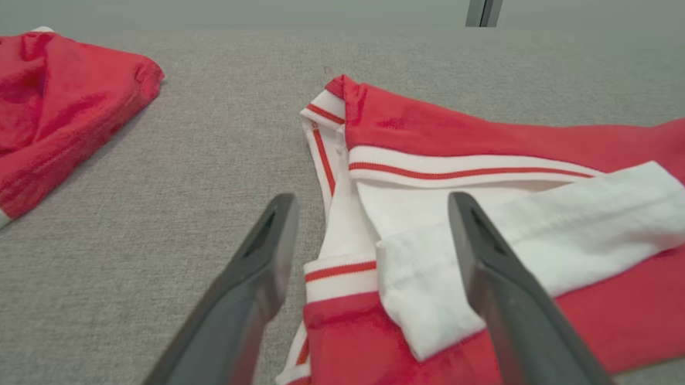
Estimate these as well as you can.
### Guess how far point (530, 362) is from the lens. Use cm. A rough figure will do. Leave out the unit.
6

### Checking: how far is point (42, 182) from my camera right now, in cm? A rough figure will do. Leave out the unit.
20

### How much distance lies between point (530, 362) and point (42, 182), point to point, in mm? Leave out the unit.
228

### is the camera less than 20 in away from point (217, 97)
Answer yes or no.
Yes.

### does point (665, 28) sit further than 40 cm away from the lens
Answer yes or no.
Yes.

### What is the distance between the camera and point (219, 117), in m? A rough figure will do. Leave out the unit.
0.25

